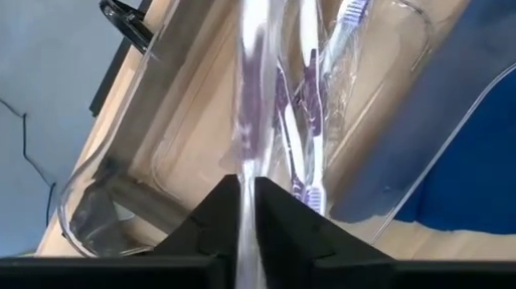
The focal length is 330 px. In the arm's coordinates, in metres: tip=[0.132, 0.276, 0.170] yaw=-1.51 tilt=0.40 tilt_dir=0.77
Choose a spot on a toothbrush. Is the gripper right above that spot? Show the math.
Toothbrush: at (286, 119)
Where the gripper would land: (283, 157)
Offset right in the picture ≈ 0.002 m
Offset up in the picture ≈ 0.027 m
Picture right, in the arm's axes = (cos(yaw), sin(yaw)) = (cos(-1.51), sin(-1.51)) = (0.061, -0.998)
Picture up, in the arm's axes = (-sin(yaw), cos(yaw)) = (0.998, 0.061)
Move = offset right · picture right + offset up · picture up = 0.002 · (0.061, -0.998) + 0.027 · (0.998, 0.061) = (0.027, 0.000) m
Goal = tip + move = (0.132, 0.276) + (0.027, 0.000) = (0.159, 0.276) m
Distance to move = √(0.027² + 0.000²) = 0.027 m
Lined up (within 0.02 m)? 0.027 ≥ 0.02, so no
